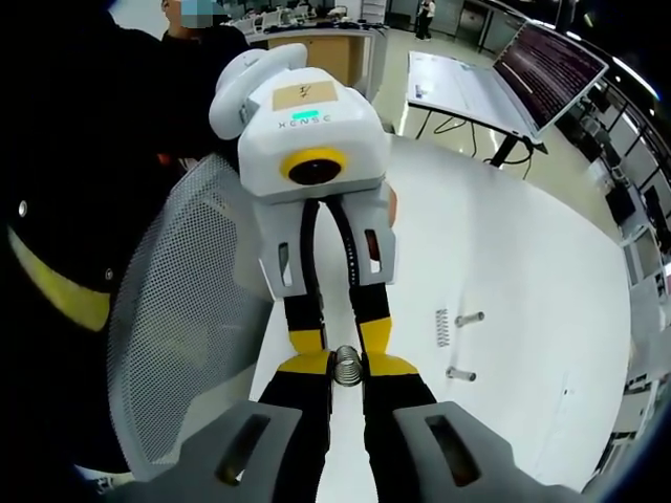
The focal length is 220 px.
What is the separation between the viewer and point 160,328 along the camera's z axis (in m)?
0.17

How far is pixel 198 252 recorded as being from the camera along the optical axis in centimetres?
20.8

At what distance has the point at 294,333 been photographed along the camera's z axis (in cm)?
13.5

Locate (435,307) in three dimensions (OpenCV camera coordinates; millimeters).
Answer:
(129, 72, 289)

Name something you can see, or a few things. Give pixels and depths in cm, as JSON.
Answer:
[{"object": "loose spring", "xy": [440, 328], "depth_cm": 27.6}]

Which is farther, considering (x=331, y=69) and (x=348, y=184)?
(x=331, y=69)

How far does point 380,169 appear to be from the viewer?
101 mm

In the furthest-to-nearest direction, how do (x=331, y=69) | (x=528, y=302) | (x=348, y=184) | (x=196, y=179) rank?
(x=331, y=69) → (x=528, y=302) → (x=196, y=179) → (x=348, y=184)

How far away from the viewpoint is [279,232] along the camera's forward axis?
134mm

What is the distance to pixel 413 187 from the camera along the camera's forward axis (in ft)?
1.21

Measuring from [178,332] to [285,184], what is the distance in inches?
8.61

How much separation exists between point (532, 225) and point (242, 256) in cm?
54.4

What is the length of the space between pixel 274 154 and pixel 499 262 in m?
0.38

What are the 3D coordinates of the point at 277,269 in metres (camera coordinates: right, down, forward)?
(-0.042, 0.008, 0.135)

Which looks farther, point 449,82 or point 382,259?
point 449,82

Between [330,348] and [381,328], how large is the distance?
15.8cm

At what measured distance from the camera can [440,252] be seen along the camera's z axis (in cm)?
32.1

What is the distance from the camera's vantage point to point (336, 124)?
67 millimetres
